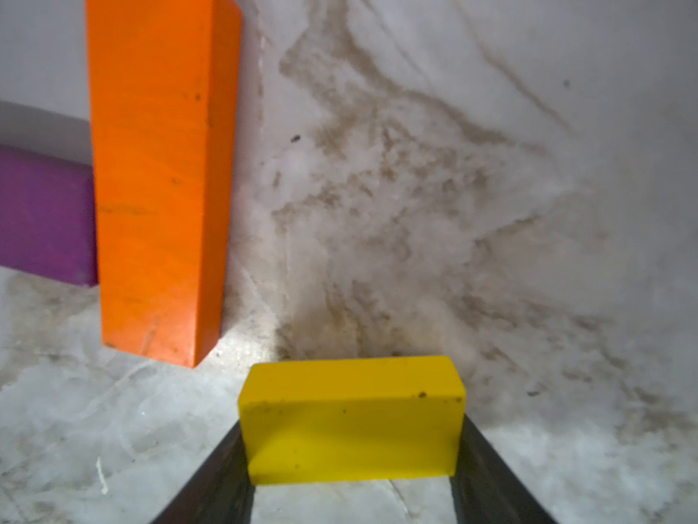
Prompt: Is the spot at pixel (564, 395) or is the spot at pixel (119, 84) the farther one from the camera?
Response: The spot at pixel (564, 395).

Prompt: Next, the distance between the spot at pixel (119, 84) and the spot at pixel (215, 120). Answer in m.
Response: 0.021 metres.

Prompt: How far away does the spot at pixel (130, 221) sit from the point where this was shot? Answer in m.
Response: 0.075 metres.

Prompt: Quick one: the spot at pixel (99, 387) or the spot at pixel (346, 162), which is farther out from the camera?
Response: The spot at pixel (99, 387).

Prompt: What's the z-distance of the spot at pixel (215, 120) from the camera? Answer in m.
Response: 0.070 metres.

Prompt: Where along the depth axis is the spot at pixel (91, 179), counting from the camera? Answer in m.
Response: 0.075 metres.

Prompt: Length of the straight line joining the spot at pixel (130, 221) and the spot at pixel (346, 162)? Answer in m.
Response: 0.057 metres.

